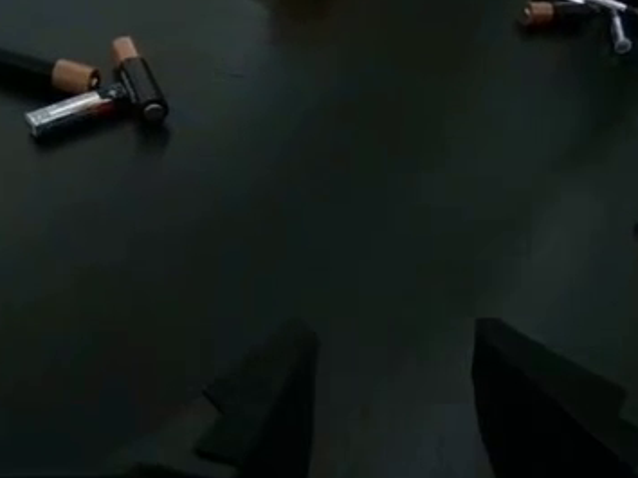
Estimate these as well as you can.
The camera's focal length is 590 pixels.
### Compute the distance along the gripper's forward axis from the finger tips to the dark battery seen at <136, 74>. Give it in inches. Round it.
7 inches

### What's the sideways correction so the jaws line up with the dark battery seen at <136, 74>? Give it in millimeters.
100 millimeters to the left

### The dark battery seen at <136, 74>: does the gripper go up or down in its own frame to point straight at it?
up

